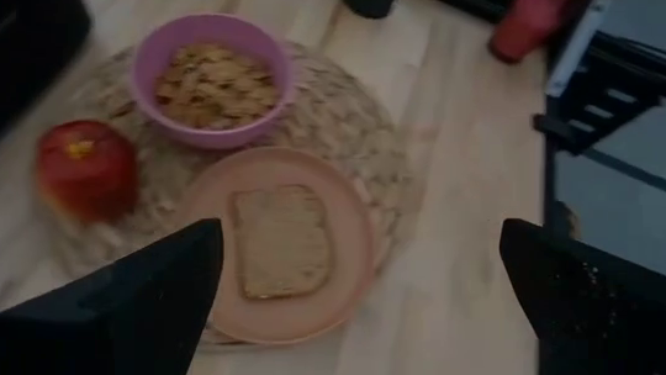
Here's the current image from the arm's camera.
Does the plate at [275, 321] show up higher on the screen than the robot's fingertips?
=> No.
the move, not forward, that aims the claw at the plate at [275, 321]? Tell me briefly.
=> Approximately 6.2 cm left and 18.4 cm down.
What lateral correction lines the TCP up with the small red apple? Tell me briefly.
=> For the small red apple: 19.9 cm left.
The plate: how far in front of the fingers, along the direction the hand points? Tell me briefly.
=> 18.1 cm forward.
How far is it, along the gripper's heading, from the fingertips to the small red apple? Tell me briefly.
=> 18.9 cm forward.
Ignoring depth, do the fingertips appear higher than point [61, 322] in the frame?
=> Yes.
